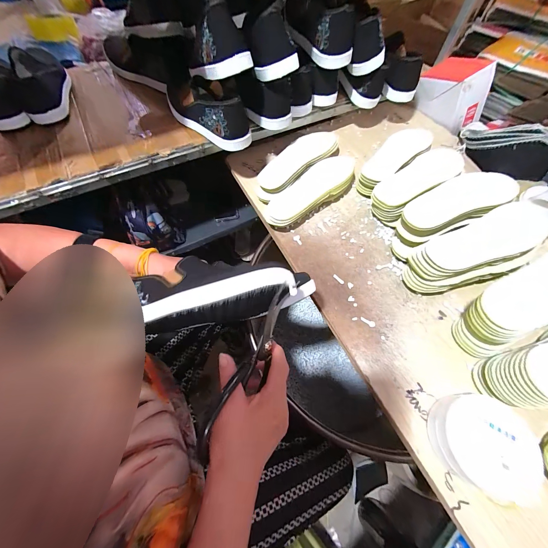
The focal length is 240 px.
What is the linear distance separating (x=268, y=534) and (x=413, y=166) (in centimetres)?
70.6

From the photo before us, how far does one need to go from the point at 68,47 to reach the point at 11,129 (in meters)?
0.462

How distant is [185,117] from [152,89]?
0.202 m

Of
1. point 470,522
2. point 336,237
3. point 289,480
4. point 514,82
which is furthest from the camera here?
point 514,82

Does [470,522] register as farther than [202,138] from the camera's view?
No

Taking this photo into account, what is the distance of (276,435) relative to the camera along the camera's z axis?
22.8 centimetres

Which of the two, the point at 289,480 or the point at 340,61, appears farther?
the point at 340,61

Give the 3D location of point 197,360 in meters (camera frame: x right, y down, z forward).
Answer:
(-0.160, 0.183, 0.495)

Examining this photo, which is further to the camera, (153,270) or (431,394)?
(431,394)

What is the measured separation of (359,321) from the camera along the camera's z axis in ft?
1.338

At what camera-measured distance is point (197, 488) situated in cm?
31.6

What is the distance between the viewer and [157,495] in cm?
19.4

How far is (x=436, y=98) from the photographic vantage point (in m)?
0.653

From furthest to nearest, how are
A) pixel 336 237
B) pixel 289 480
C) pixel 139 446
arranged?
1. pixel 336 237
2. pixel 289 480
3. pixel 139 446

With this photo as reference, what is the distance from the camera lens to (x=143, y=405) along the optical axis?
0.760ft

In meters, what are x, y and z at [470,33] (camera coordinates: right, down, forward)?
(0.775, -0.950, 0.930)

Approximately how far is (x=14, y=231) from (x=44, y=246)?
37 mm

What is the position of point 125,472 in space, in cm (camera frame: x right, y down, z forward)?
(-12.0, 16.0, 19.0)

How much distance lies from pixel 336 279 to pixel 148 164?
1.478ft

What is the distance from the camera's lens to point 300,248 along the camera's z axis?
0.484m

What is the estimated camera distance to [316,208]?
532mm

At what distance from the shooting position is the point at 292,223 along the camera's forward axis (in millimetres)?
512

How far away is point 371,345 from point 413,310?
4.18 inches
